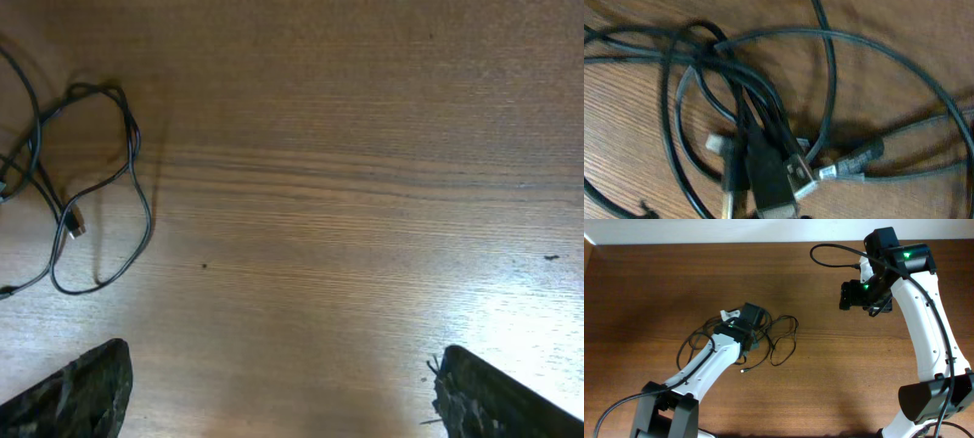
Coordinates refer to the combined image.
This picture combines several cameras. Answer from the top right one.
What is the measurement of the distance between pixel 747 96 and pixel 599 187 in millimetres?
92

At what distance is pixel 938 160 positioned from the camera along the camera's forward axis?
0.541 ft

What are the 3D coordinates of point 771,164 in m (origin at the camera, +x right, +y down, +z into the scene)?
(-0.004, 0.023, 0.137)

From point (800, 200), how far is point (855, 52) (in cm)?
7.7

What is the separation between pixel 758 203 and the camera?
126 mm

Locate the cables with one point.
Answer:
[754, 125]

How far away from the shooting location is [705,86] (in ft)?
0.516

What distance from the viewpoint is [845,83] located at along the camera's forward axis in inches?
6.41

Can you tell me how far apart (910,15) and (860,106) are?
0.048 m

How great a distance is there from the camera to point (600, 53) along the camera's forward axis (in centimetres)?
15.9

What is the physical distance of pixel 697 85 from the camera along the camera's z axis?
161 millimetres

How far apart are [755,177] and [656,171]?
0.195 feet

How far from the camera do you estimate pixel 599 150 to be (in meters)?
0.160

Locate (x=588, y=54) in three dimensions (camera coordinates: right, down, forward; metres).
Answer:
(-0.099, -0.029, 0.159)

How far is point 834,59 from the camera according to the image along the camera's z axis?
0.159 meters
